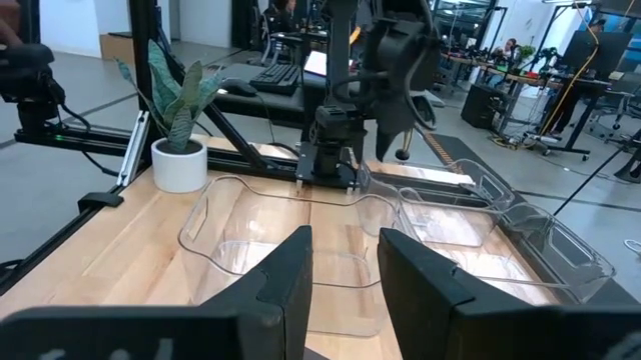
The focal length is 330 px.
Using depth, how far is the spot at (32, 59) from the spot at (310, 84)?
651 millimetres
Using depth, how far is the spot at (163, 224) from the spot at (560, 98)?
4440 millimetres
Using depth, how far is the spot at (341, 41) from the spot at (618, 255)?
2668 millimetres
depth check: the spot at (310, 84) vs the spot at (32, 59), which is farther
the spot at (310, 84)
